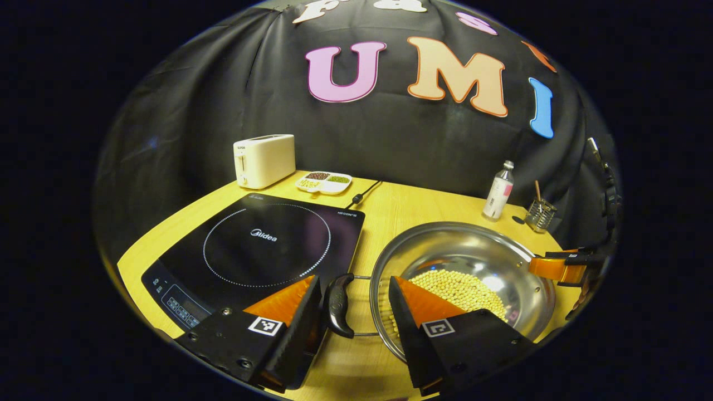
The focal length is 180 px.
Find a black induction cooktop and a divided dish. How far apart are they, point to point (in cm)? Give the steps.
Black induction cooktop: at (256, 245), depth ~ 21.2 cm
Divided dish: at (323, 182), depth ~ 54.1 cm
Offset in the image plane ~ 14.4 cm
Depth offset = 54.1 - 21.2 = 32.9 cm
Straight-line distance = sqrt(offset in the image plane**2 + depth offset**2) = sqrt(14.4**2 + 32.9**2) = 35.9 cm
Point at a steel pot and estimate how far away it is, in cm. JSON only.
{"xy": [445, 228], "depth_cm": 22.4}
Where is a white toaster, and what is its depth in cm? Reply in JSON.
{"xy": [264, 160], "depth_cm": 46.2}
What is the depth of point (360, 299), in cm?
19.1
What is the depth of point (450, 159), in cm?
52.5
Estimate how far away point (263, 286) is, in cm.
15.2
